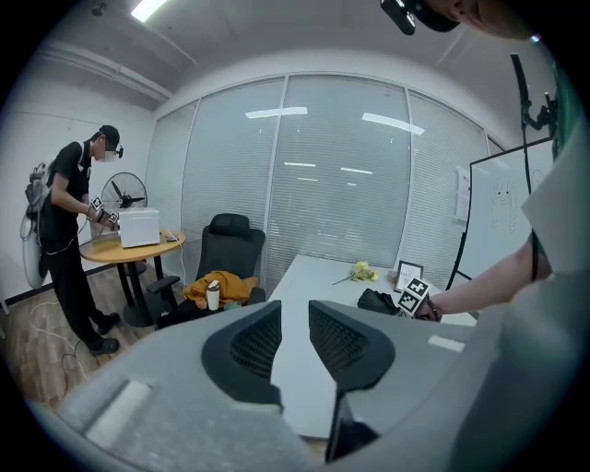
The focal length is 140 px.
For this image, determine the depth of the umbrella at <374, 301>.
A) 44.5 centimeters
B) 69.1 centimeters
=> A
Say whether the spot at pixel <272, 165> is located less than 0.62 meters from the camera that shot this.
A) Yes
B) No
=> B
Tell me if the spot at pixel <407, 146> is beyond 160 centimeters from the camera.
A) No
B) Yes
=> A
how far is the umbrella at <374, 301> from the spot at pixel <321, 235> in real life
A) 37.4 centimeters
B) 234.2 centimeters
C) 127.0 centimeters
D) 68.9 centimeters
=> D
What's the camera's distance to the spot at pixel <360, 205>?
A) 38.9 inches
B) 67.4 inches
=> A
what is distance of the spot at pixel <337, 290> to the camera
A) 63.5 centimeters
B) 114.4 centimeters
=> A
